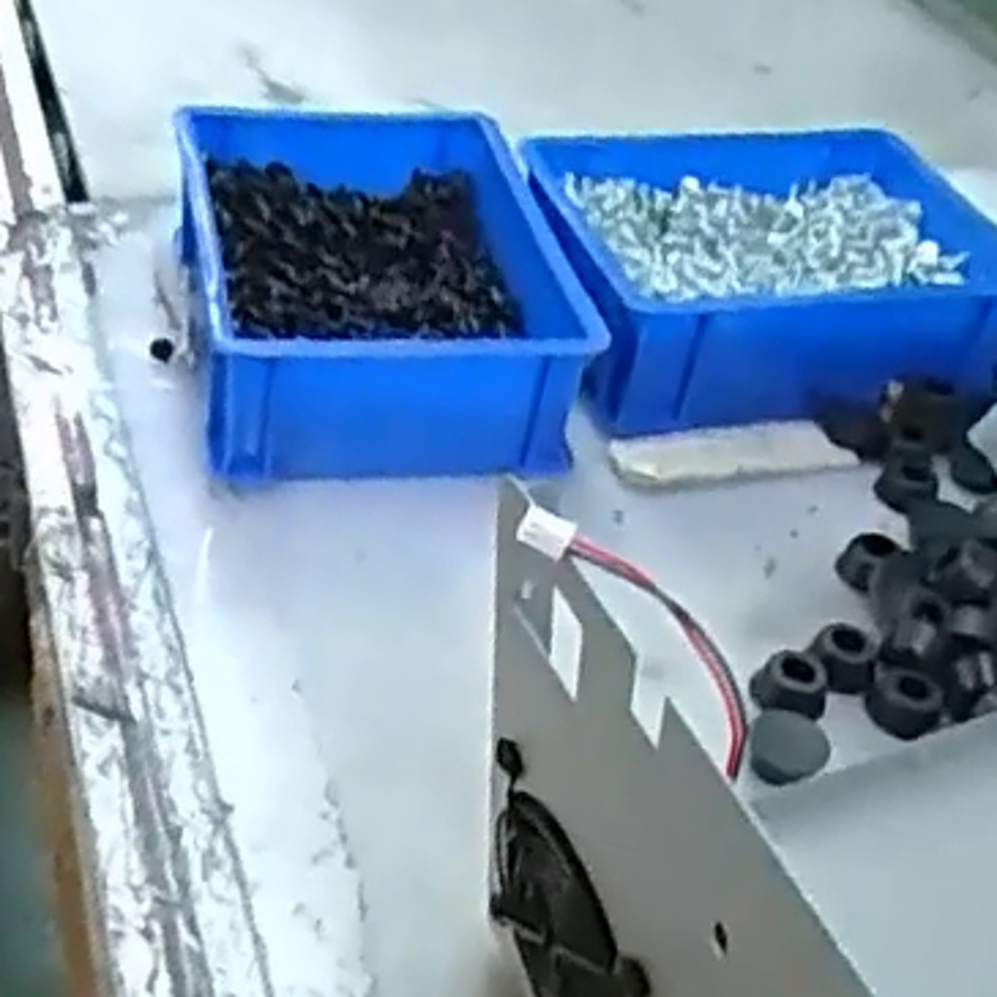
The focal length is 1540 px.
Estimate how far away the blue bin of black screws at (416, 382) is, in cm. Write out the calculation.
Edge pixels: (187, 328), (604, 328)
Real span ≈ 17.2 cm
Span in the image = 604 - 187 = 417 px
Distance = focal length · real span / span in the image = 1540 · 17.2 / 417 = 63.5 cm
